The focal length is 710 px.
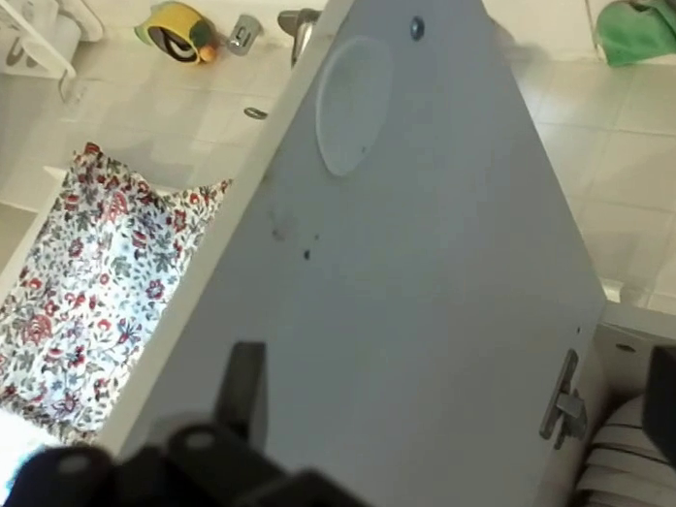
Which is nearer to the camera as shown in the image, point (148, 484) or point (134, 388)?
point (148, 484)

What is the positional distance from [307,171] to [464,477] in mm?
232

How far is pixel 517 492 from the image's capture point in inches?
18.84

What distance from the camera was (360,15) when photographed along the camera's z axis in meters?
0.26

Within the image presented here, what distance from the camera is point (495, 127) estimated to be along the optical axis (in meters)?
0.35

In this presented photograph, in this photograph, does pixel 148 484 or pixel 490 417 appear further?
pixel 490 417

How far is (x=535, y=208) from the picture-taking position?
0.41 m

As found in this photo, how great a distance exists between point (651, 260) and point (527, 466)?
0.47 metres

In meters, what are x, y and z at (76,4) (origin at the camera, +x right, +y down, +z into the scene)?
(-0.567, -0.539, 1.561)

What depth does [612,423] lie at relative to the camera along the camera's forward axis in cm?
63.9

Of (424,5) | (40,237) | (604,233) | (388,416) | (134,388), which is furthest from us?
(40,237)

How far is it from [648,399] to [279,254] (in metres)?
0.13

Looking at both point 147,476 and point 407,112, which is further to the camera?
point 407,112

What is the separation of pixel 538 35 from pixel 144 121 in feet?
2.57

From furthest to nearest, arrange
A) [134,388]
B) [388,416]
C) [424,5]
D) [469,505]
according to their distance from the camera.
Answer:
1. [469,505]
2. [388,416]
3. [424,5]
4. [134,388]

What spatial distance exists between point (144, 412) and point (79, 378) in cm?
102.7

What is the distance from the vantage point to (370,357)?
11.79 inches

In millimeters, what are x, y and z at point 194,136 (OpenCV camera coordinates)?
(-272, -221, 1353)

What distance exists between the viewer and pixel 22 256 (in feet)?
4.35

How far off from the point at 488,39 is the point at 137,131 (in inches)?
47.56

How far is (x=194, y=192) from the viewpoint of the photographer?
1194 mm

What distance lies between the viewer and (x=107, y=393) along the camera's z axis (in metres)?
1.11

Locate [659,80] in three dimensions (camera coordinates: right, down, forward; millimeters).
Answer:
(434, -233, 983)
